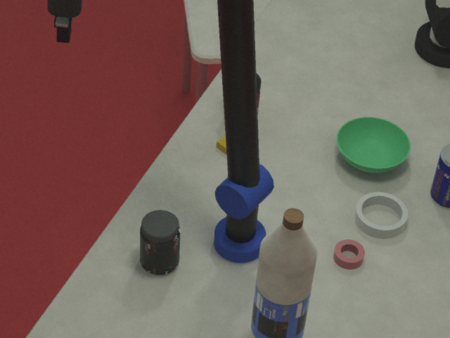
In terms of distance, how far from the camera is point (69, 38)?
191.6cm

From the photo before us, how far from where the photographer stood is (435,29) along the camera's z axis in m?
2.281

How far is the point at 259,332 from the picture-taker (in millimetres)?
1752

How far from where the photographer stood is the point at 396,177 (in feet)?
6.915

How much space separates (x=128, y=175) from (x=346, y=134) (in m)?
1.160

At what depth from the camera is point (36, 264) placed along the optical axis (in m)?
2.926

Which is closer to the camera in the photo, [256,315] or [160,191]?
[256,315]

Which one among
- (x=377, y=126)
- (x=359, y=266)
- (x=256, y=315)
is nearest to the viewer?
(x=256, y=315)

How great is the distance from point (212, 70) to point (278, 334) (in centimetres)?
189.5

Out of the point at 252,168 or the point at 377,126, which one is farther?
the point at 377,126

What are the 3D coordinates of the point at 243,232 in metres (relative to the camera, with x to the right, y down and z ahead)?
(0.033, 0.111, 1.901)

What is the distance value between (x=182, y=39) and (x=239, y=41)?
79.77 inches

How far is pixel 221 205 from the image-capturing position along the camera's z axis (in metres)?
1.862

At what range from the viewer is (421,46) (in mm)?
2350

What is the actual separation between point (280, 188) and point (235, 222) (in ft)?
0.690

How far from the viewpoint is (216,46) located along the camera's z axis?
2890 mm

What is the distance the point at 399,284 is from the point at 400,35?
2.340ft

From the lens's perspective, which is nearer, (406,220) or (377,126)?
(406,220)

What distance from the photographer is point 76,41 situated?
3599 millimetres

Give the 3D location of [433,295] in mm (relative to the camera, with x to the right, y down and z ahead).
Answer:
(365, 221, 1906)

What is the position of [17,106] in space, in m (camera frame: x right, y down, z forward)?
(-0.642, -0.192, 3.362)

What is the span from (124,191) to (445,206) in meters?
1.293

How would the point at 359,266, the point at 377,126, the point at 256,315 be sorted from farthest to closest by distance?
the point at 377,126 > the point at 359,266 > the point at 256,315
